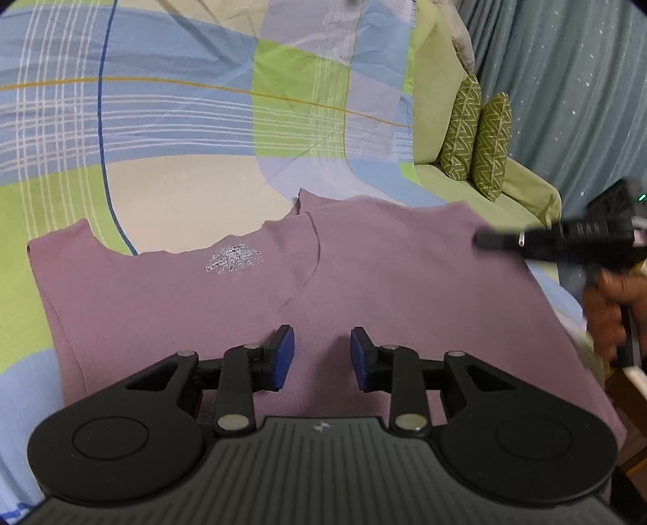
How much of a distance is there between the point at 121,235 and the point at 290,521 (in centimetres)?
21.5

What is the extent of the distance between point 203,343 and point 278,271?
7.2cm

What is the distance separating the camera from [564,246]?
15.6 cm

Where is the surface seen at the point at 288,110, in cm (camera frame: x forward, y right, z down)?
(33.8, -4.4, -19.1)

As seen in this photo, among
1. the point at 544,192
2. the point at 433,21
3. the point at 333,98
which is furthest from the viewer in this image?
the point at 544,192

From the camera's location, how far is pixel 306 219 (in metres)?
0.245

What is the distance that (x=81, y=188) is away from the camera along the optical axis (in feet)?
0.575

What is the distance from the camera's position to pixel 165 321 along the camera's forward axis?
14.4cm

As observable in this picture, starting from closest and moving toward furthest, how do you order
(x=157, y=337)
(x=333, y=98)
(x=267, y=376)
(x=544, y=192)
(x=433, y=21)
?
1. (x=267, y=376)
2. (x=157, y=337)
3. (x=333, y=98)
4. (x=433, y=21)
5. (x=544, y=192)

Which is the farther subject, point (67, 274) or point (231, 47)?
point (231, 47)

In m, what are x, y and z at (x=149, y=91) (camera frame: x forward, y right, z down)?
(0.203, -0.155, -0.154)

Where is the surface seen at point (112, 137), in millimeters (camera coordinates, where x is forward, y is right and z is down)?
(190, -177, -107)

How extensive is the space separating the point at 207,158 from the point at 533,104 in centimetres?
153.5

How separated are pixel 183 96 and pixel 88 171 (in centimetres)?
11.6

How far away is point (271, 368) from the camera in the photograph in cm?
9.6

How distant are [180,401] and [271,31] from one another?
36.3cm

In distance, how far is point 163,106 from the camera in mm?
220

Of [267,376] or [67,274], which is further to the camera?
[67,274]

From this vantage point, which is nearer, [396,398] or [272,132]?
[396,398]

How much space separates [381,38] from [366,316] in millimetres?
458

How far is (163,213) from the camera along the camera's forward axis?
0.217m

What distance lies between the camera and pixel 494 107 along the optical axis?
0.759m

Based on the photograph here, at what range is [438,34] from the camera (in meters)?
0.498
